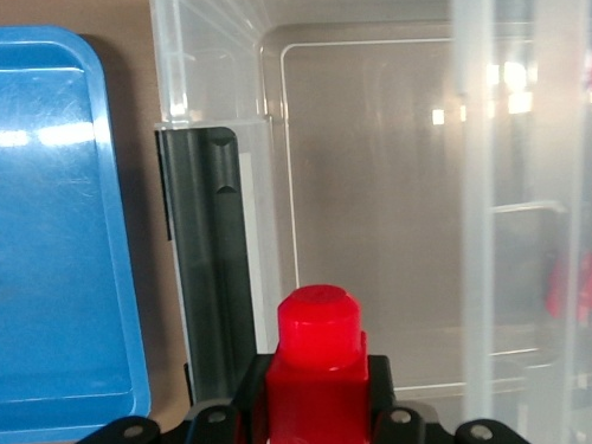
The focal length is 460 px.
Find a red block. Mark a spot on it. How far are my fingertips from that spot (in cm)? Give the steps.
Where the fingertips would meet: pixel (319, 400), depth: about 16.4 cm
Red block: pixel (319, 375), depth: about 13.6 cm
Forward = object depth - fingertip depth = 13.6 - 16.4 = -2.8 cm
Right of the fingertips: about 0.2 cm
Down from the fingertips: about -1.8 cm
Distance = sqrt(forward^2 + right^2 + down^2) = sqrt((-2.8)^2 + 0.2^2 + (-1.8)^2) = 3.3 cm
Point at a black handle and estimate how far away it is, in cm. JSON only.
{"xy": [207, 280], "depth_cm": 22.0}
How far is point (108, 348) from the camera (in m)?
0.40
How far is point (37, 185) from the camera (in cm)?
37.0
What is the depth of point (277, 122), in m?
0.37
